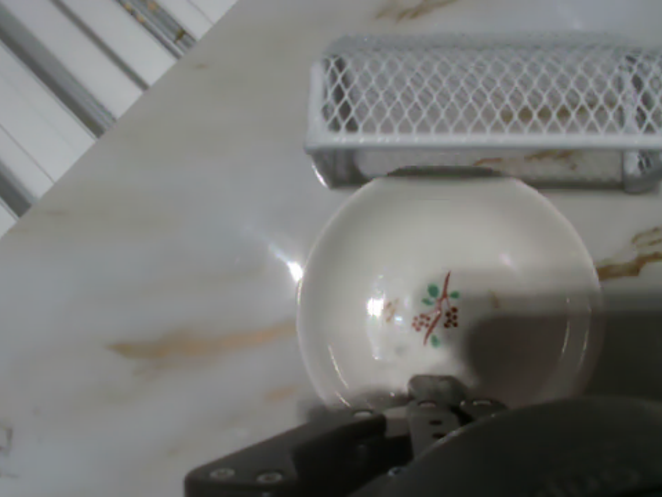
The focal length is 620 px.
[request] The surface at (6, 57) further away than the plate seen at (448, 297)?
[reply] yes
[request] For the log: distance between the plate seen at (448, 297) and the surface at (58, 159)? Use millimetres.
[reply] ~162 mm
[request] Guess how far the surface at (255, 188) is from the lens. Use millimetres.
[reply] ~241 mm
